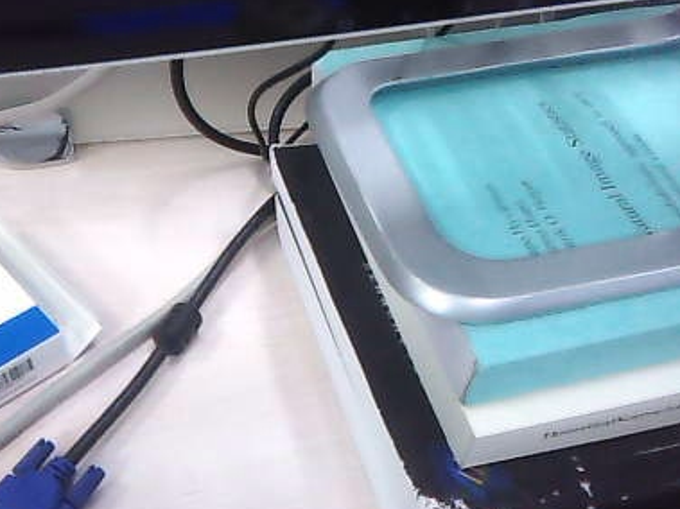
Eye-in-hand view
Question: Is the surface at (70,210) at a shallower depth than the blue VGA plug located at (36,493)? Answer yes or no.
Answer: No

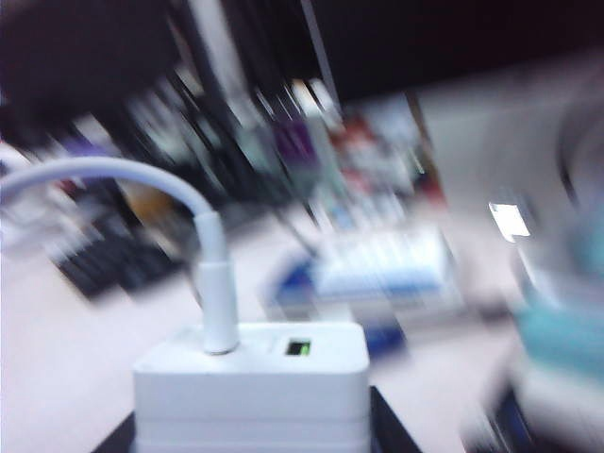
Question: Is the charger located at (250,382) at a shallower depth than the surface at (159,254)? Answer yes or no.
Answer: Yes

